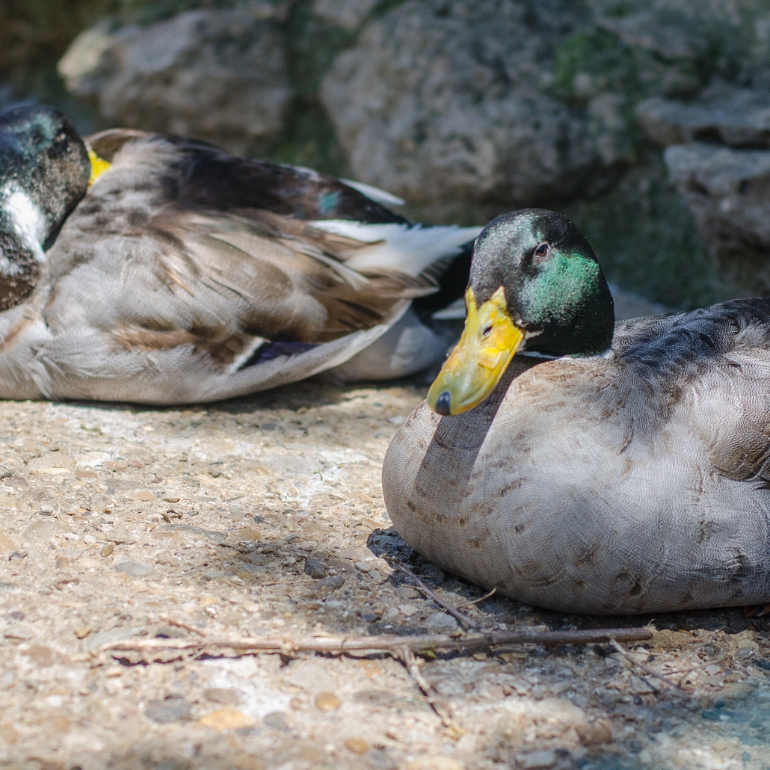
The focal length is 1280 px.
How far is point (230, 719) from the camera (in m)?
2.221
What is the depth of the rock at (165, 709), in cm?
222.7
